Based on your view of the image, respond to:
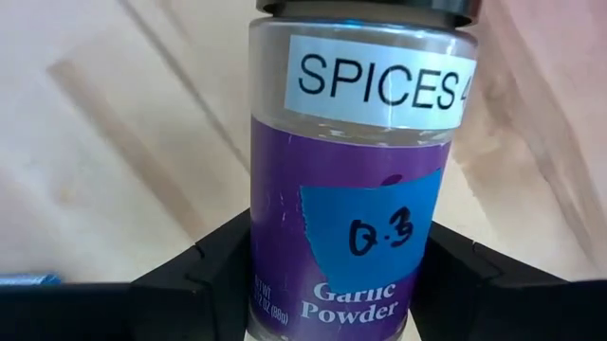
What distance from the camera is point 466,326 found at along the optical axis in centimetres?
6.4

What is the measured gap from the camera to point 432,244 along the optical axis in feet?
0.25

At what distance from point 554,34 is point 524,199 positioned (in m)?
0.08

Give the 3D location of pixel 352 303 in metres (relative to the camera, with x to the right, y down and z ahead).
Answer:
(0.010, 0.028, 0.063)

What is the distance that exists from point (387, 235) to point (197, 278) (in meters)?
0.04

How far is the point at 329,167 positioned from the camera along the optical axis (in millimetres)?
54

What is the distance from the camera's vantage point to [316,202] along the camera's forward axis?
57mm

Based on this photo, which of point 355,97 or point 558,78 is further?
point 558,78

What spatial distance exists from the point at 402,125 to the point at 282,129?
0.02 m

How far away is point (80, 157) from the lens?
0.459 ft

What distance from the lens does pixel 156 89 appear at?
0.14m

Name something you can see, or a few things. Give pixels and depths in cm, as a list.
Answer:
- garlic powder spice jar (365,161): 5.3 cm

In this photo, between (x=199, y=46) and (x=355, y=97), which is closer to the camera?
(x=355, y=97)

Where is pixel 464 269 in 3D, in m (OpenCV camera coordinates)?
(0.034, 0.021, 0.064)

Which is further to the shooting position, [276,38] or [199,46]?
[199,46]

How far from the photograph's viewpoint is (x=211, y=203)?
0.491ft

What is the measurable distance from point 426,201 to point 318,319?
3.3cm

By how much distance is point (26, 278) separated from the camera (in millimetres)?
148
